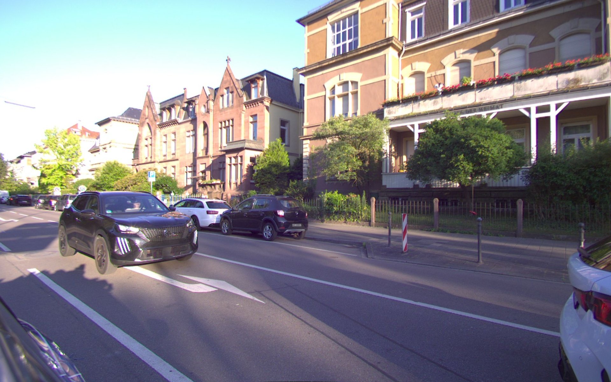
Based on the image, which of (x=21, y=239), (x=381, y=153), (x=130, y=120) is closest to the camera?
(x=21, y=239)

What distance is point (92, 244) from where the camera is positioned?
6050 mm

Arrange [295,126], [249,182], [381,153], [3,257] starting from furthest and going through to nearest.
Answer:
[295,126], [249,182], [381,153], [3,257]

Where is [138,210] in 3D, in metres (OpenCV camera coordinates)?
(-3.98, 0.49, 7.79)

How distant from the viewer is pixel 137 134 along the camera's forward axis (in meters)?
55.3

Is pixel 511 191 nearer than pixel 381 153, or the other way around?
pixel 511 191

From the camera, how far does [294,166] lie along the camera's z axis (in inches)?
1088

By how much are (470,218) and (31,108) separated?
97.1 feet

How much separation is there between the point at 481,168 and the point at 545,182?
7.63ft

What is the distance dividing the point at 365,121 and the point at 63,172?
66.1 m

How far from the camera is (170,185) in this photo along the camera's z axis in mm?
34837

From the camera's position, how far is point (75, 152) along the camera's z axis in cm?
6076

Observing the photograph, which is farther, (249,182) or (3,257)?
(249,182)

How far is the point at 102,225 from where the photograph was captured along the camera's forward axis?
5956 mm

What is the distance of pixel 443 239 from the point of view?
11125 mm

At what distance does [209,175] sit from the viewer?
33490mm

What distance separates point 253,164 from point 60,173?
52.0 meters

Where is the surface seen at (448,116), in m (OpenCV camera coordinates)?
(6.61, -3.21, 14.17)

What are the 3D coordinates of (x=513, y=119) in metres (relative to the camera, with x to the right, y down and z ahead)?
(10.97, -3.54, 16.40)

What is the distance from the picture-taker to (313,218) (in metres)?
17.1

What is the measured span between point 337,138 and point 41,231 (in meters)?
14.3

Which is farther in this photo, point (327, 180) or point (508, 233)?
point (327, 180)

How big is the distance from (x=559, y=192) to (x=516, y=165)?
5.61 feet
